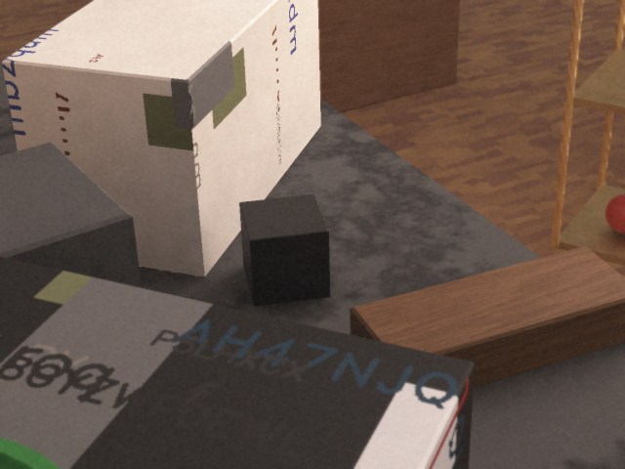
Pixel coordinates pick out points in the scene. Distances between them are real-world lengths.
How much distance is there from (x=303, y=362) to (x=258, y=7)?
0.217m

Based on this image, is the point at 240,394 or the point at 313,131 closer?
the point at 240,394

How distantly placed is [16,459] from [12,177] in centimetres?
16.0

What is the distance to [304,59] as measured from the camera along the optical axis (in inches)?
18.12

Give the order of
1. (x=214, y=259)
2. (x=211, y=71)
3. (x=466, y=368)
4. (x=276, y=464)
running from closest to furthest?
(x=276, y=464) < (x=466, y=368) < (x=211, y=71) < (x=214, y=259)

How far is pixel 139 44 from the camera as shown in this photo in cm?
38.2

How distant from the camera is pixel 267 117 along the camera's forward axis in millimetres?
428

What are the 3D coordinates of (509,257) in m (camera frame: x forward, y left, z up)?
(0.398, -0.070, -0.008)

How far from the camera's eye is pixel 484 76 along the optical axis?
9.134 ft

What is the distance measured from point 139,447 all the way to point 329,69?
2381 millimetres

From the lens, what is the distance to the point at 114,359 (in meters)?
0.229

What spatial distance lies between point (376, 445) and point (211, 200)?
7.65 inches

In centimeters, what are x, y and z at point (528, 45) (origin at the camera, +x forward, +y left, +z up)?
(296.0, -57.4, 50.1)

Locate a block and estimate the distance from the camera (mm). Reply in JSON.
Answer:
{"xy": [285, 249], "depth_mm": 366}

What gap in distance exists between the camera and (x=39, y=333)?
238mm

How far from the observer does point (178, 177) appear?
0.373m

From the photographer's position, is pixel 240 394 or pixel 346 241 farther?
pixel 346 241

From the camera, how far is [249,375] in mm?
223
